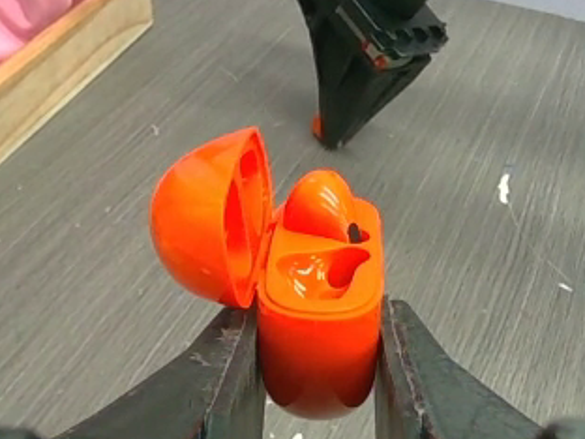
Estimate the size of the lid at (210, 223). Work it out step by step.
True size ~ 2.7 cm
Endpoints: (210, 141), (210, 299)
Apparent size = 299 - 141 = 158 px
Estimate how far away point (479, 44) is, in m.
0.640
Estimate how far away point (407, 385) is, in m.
0.095
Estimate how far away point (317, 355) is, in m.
0.116
